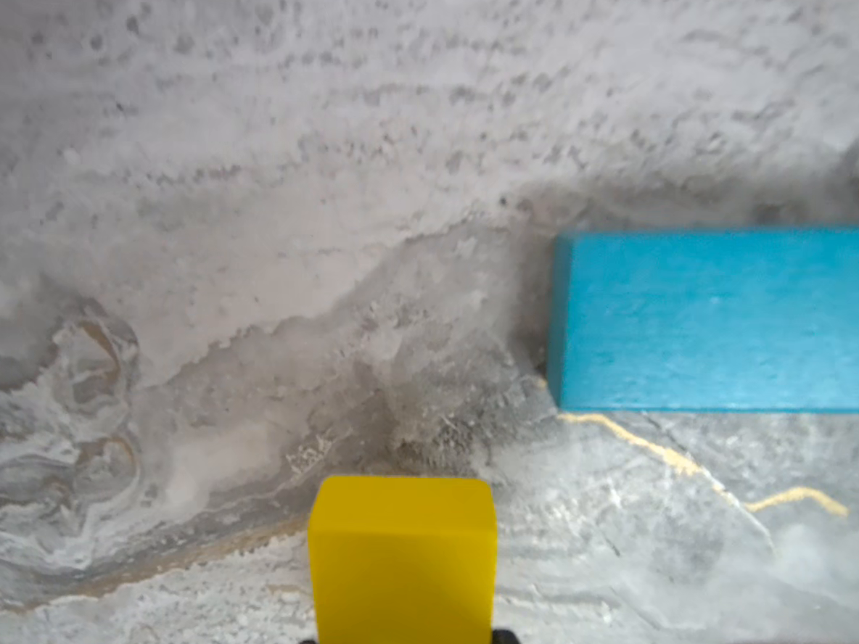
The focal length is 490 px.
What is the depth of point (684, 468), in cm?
10.3
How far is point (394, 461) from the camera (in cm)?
11.1
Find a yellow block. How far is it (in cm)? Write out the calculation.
Position in the image: (400, 535)
Edges: (318, 629), (490, 638)
Span in the image = sqrt((490 - 318)^2 + (638 - 629)^2) = 172 px
Actual span: about 2.9 cm
Depth = focal length * actual span / span in the image = 490 * 2.9 / 172 = 8.3 cm
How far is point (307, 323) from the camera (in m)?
0.103
